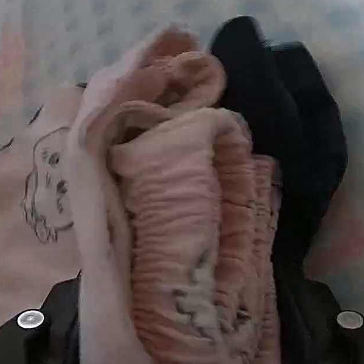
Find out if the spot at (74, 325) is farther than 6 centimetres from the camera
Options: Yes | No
Yes
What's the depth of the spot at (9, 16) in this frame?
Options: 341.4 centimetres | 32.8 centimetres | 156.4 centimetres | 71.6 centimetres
32.8 centimetres
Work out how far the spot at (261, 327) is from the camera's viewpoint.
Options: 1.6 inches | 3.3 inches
3.3 inches
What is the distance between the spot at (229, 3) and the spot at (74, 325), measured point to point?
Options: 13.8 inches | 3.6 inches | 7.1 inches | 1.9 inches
7.1 inches
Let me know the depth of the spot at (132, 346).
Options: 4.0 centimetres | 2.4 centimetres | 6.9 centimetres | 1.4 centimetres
6.9 centimetres
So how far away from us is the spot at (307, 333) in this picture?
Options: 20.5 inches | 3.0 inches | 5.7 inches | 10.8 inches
3.0 inches
